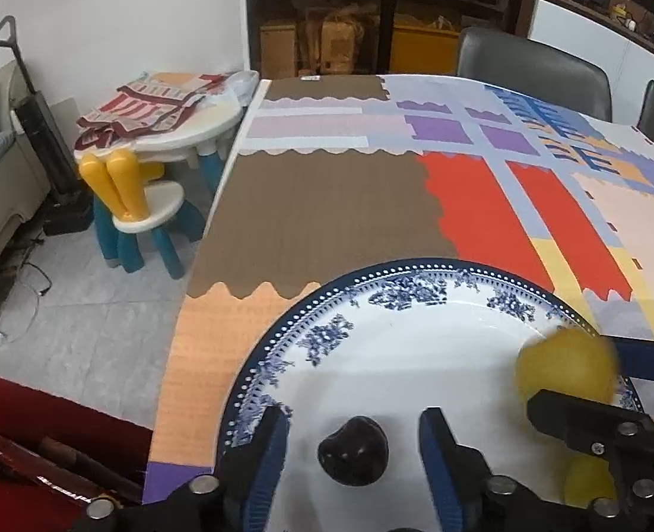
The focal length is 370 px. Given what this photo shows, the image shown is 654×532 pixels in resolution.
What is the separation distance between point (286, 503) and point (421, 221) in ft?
0.664

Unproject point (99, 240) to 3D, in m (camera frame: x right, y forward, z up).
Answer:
(-0.844, 1.174, 0.128)

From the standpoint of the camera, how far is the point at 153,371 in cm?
96.1

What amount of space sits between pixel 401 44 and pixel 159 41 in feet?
3.094

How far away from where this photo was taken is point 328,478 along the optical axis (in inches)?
5.16

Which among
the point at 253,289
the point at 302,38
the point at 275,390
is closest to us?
the point at 275,390

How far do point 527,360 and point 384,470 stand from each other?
0.255 ft

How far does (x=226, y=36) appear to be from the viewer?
3.928 ft

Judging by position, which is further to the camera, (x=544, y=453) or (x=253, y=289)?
(x=253, y=289)

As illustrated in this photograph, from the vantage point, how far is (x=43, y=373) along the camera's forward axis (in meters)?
0.939

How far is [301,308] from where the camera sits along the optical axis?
18.0cm

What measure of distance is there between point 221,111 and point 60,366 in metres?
0.970

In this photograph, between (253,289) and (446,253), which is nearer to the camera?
(253,289)

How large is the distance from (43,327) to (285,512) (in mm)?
1437

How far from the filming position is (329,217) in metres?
0.257

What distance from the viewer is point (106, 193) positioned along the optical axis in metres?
0.954

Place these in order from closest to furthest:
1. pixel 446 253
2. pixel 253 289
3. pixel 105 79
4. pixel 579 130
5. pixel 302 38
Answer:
1. pixel 253 289
2. pixel 446 253
3. pixel 579 130
4. pixel 302 38
5. pixel 105 79

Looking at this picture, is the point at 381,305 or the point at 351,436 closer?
the point at 351,436

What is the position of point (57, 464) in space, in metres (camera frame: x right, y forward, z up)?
(-0.201, 0.181, -0.131)

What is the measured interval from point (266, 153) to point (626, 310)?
0.328 metres

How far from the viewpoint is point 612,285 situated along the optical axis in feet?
0.706

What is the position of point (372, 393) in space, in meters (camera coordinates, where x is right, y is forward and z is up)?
(0.020, 0.158, -0.058)

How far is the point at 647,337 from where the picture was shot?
0.596 feet
